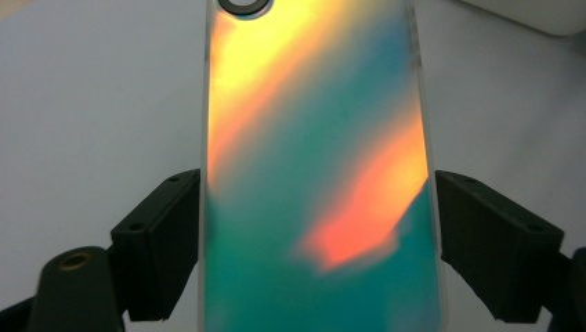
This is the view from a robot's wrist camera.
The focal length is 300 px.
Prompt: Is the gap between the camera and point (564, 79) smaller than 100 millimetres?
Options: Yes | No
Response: No

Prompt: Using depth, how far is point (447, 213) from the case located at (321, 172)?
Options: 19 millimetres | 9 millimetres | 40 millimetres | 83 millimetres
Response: 40 millimetres

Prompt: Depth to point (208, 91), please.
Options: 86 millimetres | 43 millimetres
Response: 86 millimetres

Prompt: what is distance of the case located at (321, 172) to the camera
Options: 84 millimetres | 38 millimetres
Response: 84 millimetres

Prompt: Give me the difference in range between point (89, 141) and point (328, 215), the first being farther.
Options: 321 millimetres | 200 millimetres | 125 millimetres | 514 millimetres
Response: 125 millimetres

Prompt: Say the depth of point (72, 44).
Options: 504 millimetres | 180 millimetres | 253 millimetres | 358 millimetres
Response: 253 millimetres

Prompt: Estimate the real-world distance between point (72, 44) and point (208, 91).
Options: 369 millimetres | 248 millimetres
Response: 248 millimetres

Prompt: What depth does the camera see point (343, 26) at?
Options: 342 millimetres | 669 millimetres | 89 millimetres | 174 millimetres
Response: 89 millimetres

